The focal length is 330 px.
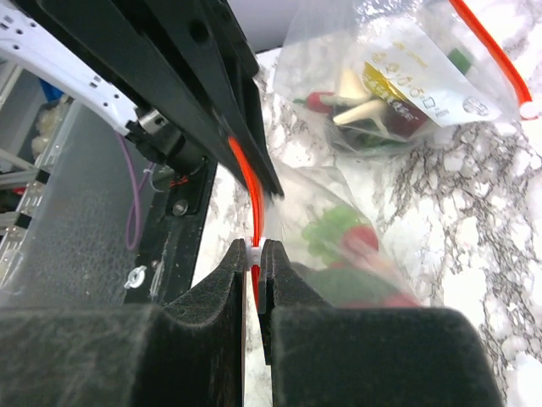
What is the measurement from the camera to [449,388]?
0.030m

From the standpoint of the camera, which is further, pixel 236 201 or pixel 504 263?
pixel 236 201

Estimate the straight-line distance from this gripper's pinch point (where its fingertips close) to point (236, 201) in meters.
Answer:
0.383

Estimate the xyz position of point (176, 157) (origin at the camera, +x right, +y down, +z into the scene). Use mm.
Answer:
(-156, -77, 541)

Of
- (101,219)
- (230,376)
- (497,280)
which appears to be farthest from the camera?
(101,219)

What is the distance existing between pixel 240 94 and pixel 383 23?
0.714 feet

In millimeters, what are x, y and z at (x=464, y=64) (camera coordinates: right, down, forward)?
(191, -140, 328)

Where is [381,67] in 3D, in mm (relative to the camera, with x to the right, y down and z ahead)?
(109, -138, 332)

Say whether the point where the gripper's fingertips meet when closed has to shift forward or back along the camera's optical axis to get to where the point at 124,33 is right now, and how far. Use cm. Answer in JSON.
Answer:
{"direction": "back", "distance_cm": 1.9}

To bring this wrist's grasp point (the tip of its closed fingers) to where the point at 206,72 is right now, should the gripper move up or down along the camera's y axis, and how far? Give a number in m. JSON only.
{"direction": "up", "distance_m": 0.075}

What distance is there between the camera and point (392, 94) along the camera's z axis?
34.1 centimetres

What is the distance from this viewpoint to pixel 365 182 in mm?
446

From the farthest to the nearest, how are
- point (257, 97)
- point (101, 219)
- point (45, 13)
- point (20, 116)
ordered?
point (20, 116), point (101, 219), point (257, 97), point (45, 13)

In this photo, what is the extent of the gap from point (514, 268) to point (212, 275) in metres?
0.357

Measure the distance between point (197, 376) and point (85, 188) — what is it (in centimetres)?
78.7

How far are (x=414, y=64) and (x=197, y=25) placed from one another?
25.6 centimetres

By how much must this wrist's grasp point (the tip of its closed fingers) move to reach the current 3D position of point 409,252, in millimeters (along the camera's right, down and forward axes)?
(166, 36, 237)

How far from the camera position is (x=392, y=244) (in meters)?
0.397

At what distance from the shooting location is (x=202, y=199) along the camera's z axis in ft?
1.833

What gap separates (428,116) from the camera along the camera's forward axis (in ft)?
1.096

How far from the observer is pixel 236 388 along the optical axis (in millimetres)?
73

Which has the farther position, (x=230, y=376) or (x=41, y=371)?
(x=230, y=376)

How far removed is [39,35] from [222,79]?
38.8 cm

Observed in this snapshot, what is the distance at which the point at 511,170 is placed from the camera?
14.71 inches

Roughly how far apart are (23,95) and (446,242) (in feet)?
8.775

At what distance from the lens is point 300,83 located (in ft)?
1.481

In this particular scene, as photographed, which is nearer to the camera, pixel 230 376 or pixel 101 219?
pixel 230 376
